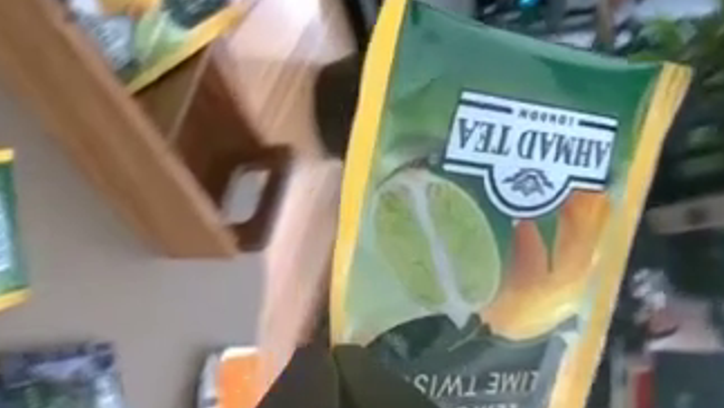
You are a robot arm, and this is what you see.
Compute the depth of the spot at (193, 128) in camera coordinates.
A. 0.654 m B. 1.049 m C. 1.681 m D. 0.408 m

D

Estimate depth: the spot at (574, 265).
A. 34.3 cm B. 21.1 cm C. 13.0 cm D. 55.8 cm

C

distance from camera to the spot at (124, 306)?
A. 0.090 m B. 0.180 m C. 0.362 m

C

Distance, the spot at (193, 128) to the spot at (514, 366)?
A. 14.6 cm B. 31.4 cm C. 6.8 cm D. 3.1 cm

B

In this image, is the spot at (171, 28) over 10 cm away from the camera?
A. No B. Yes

B

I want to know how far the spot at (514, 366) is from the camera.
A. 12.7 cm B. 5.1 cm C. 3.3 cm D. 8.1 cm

A

